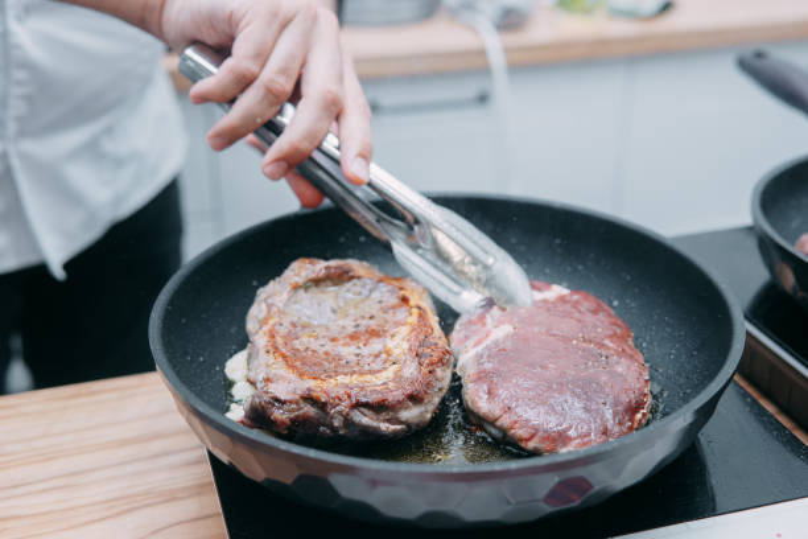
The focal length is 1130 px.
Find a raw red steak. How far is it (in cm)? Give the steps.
Position in the image: (551, 371)
Endpoints: (453, 348), (648, 393)
Apparent span = √((648 - 453)² + (393 - 348)²) = 200 px
Physical span ≈ 9.5 cm
Distance = focal length × physical span / apparent span = 1130 × 9.5 / 200 = 53.7 cm
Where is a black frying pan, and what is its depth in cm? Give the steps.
Position in the image: (450, 449)
Endpoints: (165, 375), (736, 359)
Apparent span = √((736 - 165)² + (375 - 359)²) = 571 px
Physical span ≈ 27.7 cm
Distance = focal length × physical span / apparent span = 1130 × 27.7 / 571 = 54.8 cm
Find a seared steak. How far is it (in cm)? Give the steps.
Position in the image: (343, 352)
Endpoints: (251, 344), (449, 362)
Apparent span = √((449 - 251)² + (362 - 344)²) = 199 px
Physical span ≈ 9.6 cm
Distance = focal length × physical span / apparent span = 1130 × 9.6 / 199 = 54.5 cm
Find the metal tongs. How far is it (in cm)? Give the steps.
Position in the image: (409, 237)
Endpoints: (182, 57), (528, 303)
Apparent span = √((528 - 182)² + (303 - 57)²) = 425 px
Physical span ≈ 21.7 cm
Distance = focal length × physical span / apparent span = 1130 × 21.7 / 425 = 57.7 cm
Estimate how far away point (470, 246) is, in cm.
55.6
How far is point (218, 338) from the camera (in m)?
0.587
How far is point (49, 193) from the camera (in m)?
0.707
